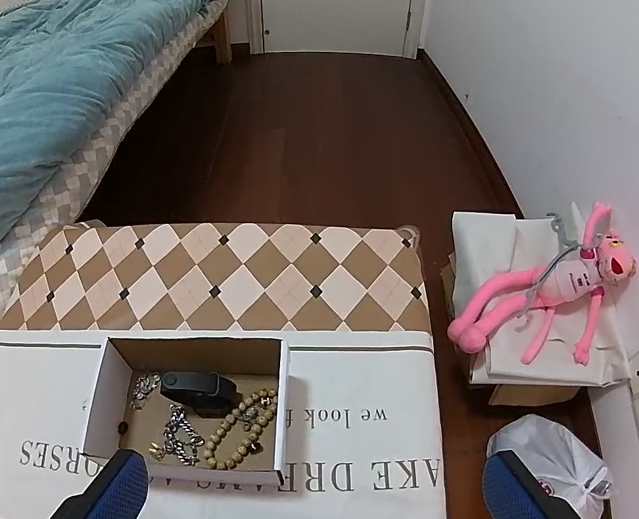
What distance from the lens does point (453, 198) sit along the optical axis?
1.304 m

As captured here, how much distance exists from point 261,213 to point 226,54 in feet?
4.344

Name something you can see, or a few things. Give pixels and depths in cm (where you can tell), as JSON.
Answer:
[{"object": "cloth-covered table", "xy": [364, 437], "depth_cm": 36.2}, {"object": "shallow white cardboard box", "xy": [101, 397], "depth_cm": 32.1}, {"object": "silver chain", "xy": [181, 433]}, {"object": "plastic bag", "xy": [555, 456], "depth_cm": 61.1}, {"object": "tan bead bracelet", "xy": [239, 427]}, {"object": "black watch", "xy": [193, 387], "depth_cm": 33.6}]

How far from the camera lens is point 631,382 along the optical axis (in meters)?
0.614

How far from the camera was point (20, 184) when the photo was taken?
501 mm

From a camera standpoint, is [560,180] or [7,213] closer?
[7,213]

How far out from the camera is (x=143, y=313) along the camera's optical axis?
449 mm

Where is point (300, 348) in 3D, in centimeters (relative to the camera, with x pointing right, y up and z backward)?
(-2.1, -9.5, -42.5)

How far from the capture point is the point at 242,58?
2.069m

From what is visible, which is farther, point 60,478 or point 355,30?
point 355,30

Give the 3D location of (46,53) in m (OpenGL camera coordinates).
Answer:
(-0.796, 0.672, -0.904)

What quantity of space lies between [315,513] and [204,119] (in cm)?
159.4

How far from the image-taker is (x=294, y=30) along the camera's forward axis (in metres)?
2.020

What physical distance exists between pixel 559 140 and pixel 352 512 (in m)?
1.018

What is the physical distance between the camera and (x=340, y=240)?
52.9 cm

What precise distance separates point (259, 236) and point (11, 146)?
1.434 feet

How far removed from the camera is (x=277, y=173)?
4.390 feet

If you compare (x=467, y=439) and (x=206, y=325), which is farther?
(x=467, y=439)
